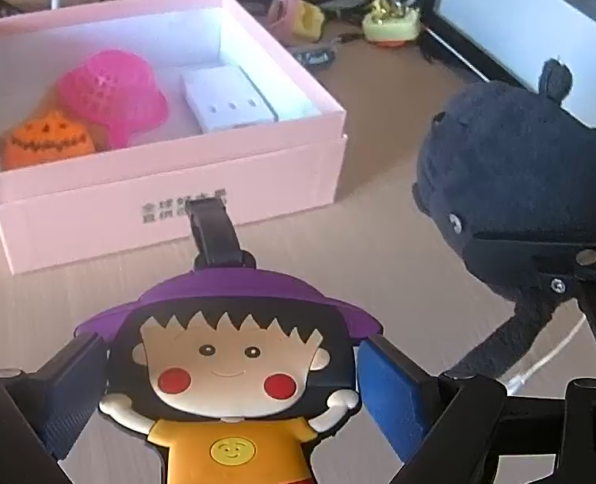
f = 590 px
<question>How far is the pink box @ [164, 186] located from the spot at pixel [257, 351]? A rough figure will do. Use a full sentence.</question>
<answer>The direct distance between the pink box @ [164, 186] and the spot at pixel [257, 351] works out to 16 cm.</answer>
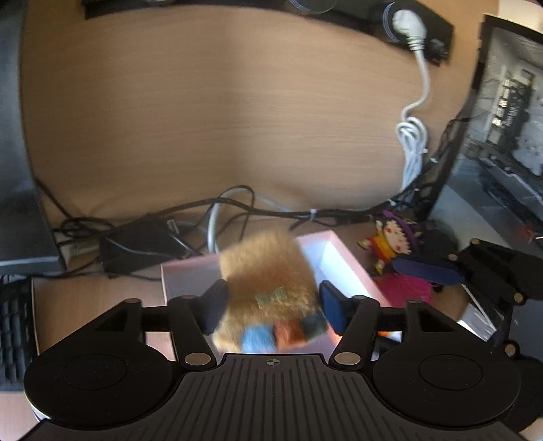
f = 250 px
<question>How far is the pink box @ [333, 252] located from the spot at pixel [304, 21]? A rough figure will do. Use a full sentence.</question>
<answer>The direct distance between the pink box @ [333, 252] and the spot at pixel [304, 21] works out to 27 cm.</answer>
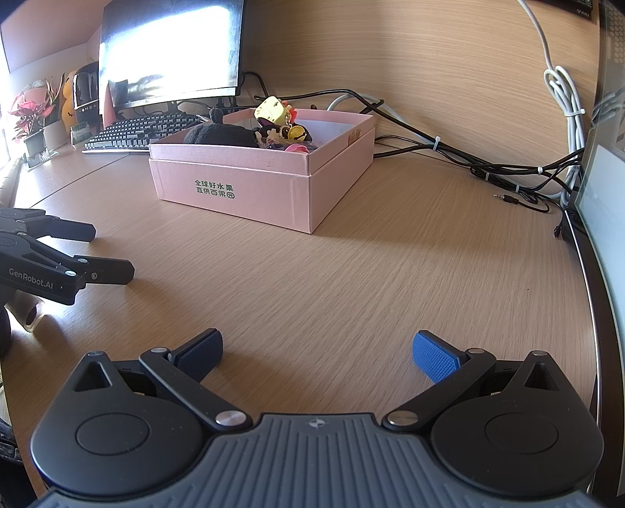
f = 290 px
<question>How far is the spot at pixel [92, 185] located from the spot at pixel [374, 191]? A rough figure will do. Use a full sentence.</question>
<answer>The direct distance between the spot at pixel [92, 185] and the spot at pixel [374, 191] works out to 43 cm.</answer>
